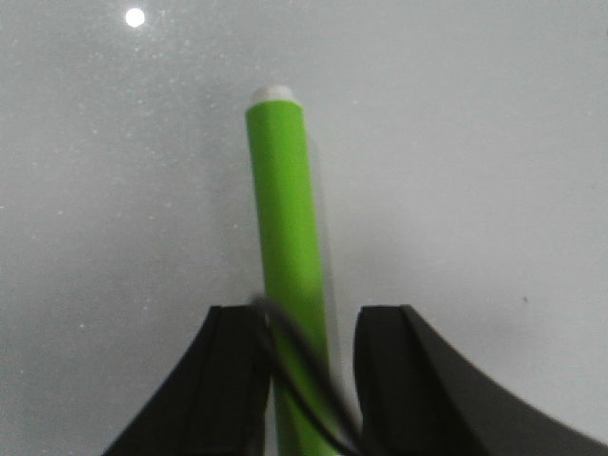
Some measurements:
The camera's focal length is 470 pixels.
**Question:** I need to know which of the point at (374,427) and the point at (408,270) is farther from the camera.
**Answer:** the point at (408,270)

**Question:** From where this photo was taken, how far away is the point at (329,53)?
**Answer:** 5.4 in

**Question:** depth of the point at (274,404)
**Answer:** 4.6 in

**Question:** How far away does the point at (574,406) sit from the point where this was shot?
**Answer:** 5.1 in

**Question:** i need the depth for the point at (340,393)
**Answer:** 4.6 in

